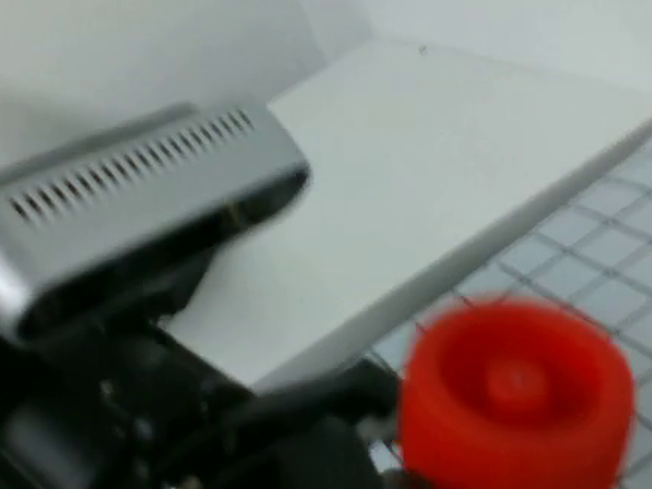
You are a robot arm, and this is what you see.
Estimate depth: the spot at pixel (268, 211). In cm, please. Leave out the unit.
22.3
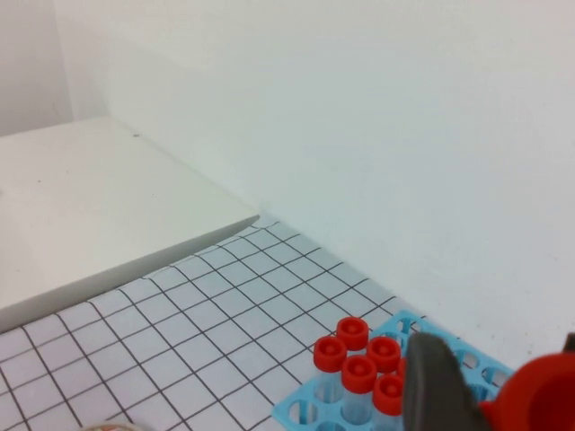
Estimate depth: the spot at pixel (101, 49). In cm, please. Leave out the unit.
109.2
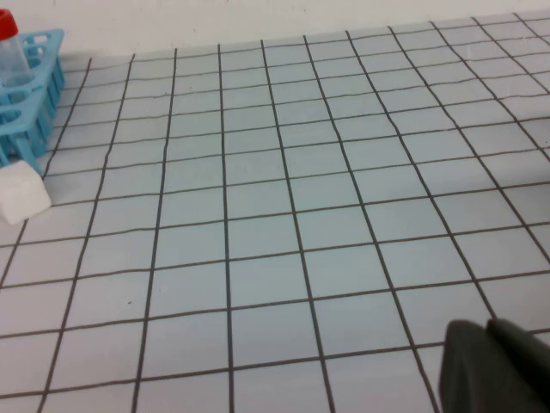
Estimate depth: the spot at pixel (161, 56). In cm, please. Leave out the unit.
58.1
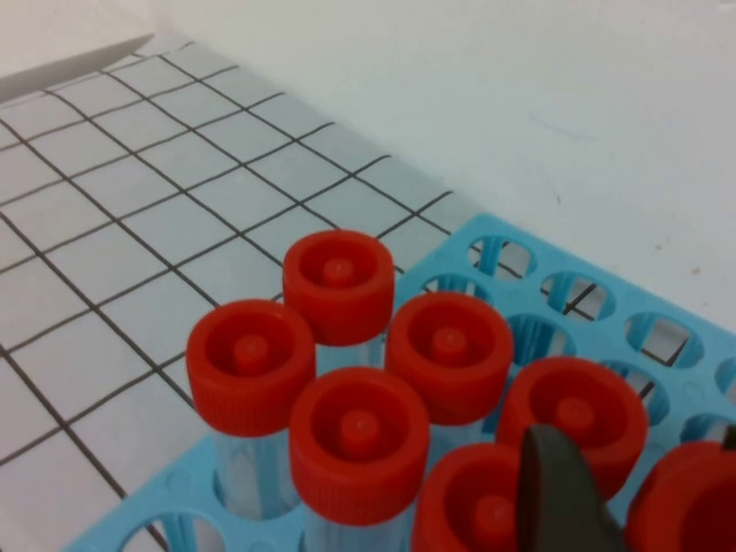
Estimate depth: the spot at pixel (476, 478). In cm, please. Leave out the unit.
13.4
